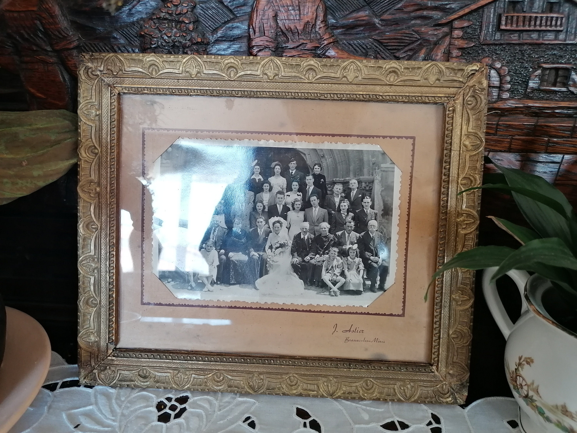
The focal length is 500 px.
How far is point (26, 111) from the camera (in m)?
0.40
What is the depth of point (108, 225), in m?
0.38
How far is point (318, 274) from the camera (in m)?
0.38
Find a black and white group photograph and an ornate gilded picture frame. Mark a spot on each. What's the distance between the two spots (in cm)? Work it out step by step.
Black and white group photograph: pixel (274, 221), depth ≈ 38.2 cm
Ornate gilded picture frame: pixel (271, 235), depth ≈ 38.3 cm
Offset across the image ≈ 1.1 cm
Depth offset = 38.3 − 38.2 = 0.1 cm
Straight-line distance = √(offset across the image² + depth offset²) = √(1.1² + 0.1²) = 1.1 cm
